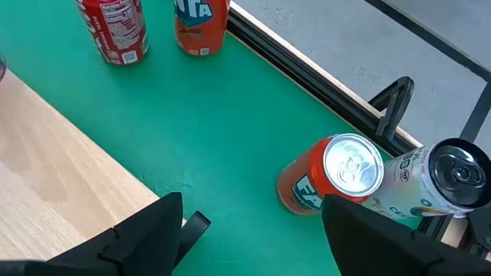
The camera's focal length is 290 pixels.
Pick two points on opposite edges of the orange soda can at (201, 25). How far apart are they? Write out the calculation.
True span ≈ 6.0 cm
Endpoints: (175, 25), (225, 25)
Span in the image = 225 − 175 = 50 px
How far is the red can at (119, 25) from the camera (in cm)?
30.6
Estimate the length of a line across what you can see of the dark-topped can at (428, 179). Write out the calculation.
True span ≈ 5.7 cm
Endpoints: (427, 146), (431, 216)
Span in the image = √((431 − 427)² + (216 − 146)²) = 70 px
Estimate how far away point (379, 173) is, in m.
0.244
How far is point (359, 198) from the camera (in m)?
0.241
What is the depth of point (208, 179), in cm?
35.1
